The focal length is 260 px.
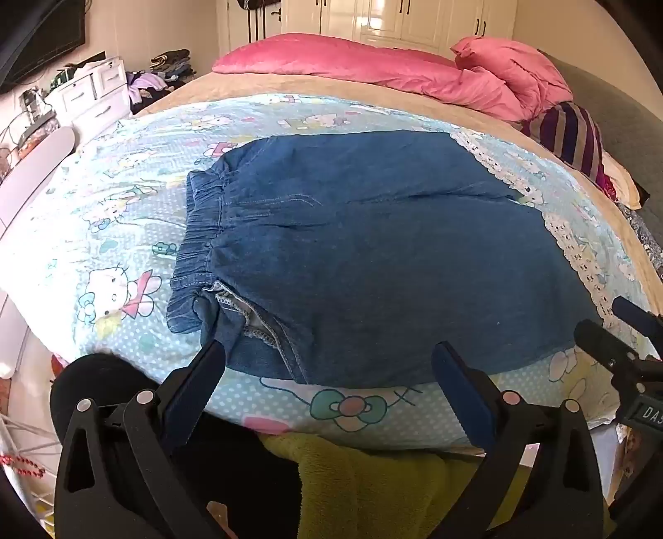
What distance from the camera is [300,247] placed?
20.0 centimetres

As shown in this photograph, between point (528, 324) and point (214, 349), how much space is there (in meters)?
0.234

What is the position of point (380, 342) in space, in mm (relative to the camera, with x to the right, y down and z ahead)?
(34, 46, 163)

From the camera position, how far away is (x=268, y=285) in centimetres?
16.5

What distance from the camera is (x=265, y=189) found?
0.808 feet

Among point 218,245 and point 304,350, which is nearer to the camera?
point 304,350

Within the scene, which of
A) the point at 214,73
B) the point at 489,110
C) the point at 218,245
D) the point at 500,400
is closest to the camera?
the point at 500,400

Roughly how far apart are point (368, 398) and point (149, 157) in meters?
0.486

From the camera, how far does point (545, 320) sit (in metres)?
0.171

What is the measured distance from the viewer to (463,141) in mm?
409

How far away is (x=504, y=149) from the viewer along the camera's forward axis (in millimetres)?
435

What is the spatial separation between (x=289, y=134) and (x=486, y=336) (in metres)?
0.395

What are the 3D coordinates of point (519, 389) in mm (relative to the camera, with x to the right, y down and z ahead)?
(153, 94, 147)

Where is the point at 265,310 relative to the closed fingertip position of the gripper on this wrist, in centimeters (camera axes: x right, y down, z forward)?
(-3.9, -1.1, 2.3)

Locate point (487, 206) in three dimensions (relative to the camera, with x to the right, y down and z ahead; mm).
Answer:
(193, -81, 261)

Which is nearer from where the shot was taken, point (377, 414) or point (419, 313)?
point (377, 414)

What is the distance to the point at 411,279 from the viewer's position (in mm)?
196

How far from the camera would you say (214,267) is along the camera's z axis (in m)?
0.166

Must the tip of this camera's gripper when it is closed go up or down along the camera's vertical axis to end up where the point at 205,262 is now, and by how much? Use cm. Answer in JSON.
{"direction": "up", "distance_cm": 4.3}

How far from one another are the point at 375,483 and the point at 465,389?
8.8 cm

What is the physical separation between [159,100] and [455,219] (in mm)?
1077

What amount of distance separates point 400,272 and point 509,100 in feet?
3.295

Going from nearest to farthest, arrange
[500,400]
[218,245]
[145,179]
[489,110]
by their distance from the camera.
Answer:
[500,400], [218,245], [145,179], [489,110]

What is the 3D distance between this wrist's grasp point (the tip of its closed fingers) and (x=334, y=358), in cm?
2.8

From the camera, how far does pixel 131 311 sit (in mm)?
169

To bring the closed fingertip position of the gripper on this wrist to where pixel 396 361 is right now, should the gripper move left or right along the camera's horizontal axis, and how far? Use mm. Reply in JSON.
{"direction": "right", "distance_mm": 45}

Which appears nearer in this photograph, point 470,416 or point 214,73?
point 470,416
